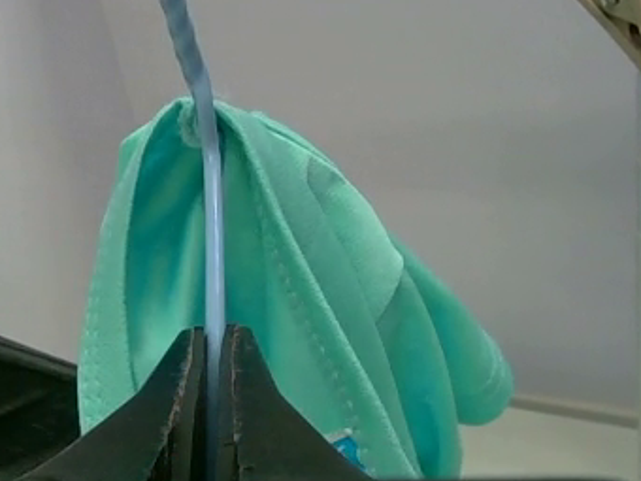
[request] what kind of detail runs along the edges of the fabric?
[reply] a line of stitching
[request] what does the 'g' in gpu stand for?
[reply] graphics
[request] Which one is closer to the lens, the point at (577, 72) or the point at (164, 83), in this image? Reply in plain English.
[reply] In the depth comparison of the point at (577, 72) and the point at (164, 83), the closer one is the point at (577, 72).
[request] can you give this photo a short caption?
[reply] a piece of green fabric hangs behind a thin blue cord, with dark gripper jaws at the bottom.
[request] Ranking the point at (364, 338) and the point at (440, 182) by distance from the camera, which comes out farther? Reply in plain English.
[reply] Between the point at (364, 338) and the point at (440, 182), the object deeper in the scene is the point at (440, 182).
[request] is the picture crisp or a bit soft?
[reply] a bit soft and grainy
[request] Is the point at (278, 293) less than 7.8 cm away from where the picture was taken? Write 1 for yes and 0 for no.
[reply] 0
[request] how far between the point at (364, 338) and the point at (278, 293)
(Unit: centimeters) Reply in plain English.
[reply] Between the point at (364, 338) and the point at (278, 293), the distance is 2.5 cm.
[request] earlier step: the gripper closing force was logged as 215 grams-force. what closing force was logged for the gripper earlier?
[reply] it was logged as 215 grams-force.
